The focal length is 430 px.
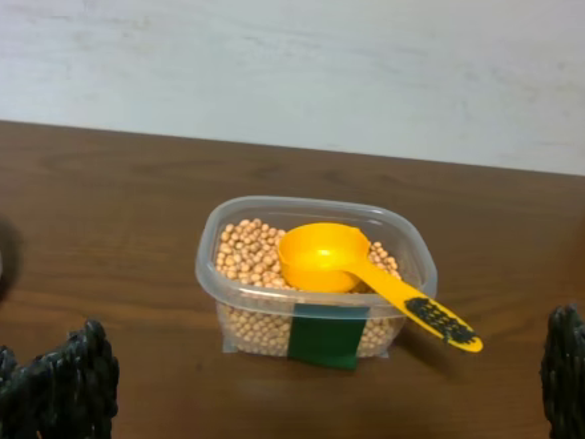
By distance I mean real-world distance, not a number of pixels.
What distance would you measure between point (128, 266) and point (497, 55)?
0.52 meters

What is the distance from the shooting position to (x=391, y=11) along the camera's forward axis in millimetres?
525

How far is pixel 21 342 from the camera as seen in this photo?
29.7cm

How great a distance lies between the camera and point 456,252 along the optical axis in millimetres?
446

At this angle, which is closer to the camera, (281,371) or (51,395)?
(51,395)

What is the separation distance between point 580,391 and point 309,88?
0.54 m

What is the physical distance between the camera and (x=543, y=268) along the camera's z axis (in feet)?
1.44

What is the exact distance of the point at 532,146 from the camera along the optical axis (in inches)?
24.85

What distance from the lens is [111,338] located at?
307 mm

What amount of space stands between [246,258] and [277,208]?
5.6cm

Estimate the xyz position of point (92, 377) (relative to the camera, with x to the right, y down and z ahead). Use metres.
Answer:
(-0.040, 0.032, 0.090)

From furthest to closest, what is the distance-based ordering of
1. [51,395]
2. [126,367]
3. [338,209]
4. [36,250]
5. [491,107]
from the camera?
[491,107] → [36,250] → [338,209] → [126,367] → [51,395]

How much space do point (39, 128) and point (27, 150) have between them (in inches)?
2.78

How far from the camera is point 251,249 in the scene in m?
0.31

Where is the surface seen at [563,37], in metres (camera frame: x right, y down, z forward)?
(0.363, -0.243, 0.548)

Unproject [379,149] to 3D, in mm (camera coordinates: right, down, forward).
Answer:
(128, -103, 625)

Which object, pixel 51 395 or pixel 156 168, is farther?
pixel 156 168

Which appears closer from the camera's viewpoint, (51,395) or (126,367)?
(51,395)

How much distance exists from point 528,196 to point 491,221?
0.391 ft

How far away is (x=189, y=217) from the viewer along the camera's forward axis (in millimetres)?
443

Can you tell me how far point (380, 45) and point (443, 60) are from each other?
88mm

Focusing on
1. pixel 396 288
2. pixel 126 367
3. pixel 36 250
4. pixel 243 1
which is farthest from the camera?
pixel 243 1

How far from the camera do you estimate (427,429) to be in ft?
0.89
